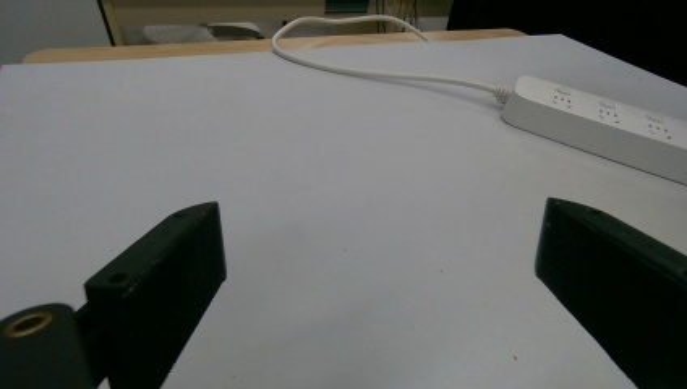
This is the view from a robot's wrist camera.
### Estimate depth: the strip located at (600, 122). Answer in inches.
12.1

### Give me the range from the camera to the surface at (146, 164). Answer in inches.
9.5

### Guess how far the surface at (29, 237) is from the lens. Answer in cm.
18.9

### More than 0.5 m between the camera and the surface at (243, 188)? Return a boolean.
False

